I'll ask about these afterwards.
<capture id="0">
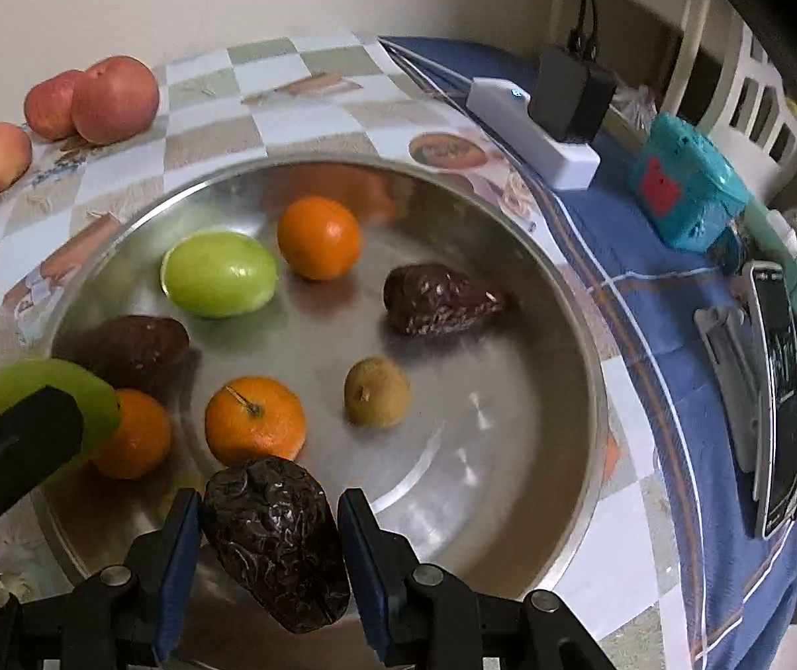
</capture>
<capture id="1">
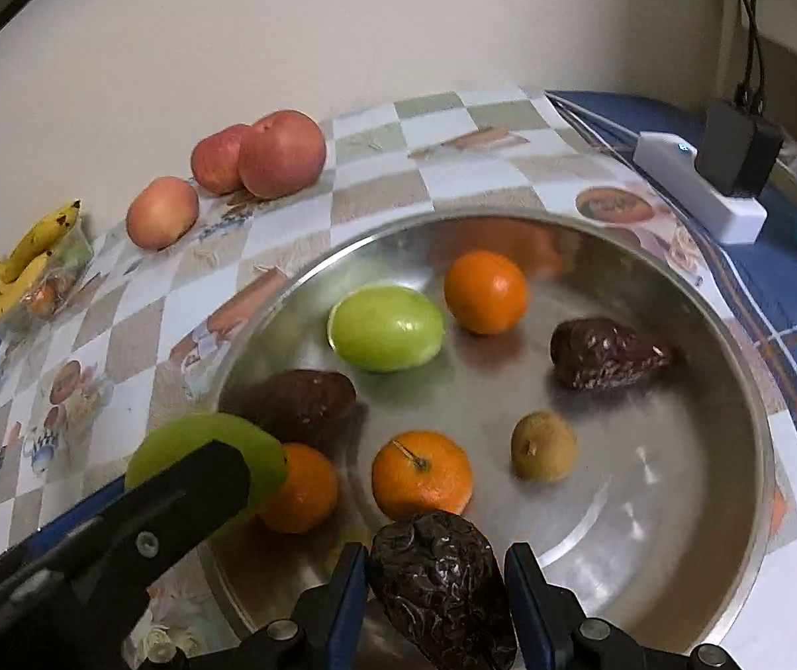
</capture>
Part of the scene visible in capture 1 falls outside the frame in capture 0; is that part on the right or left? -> Left
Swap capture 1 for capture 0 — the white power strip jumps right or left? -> Left
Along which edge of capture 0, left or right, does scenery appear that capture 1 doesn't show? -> Right
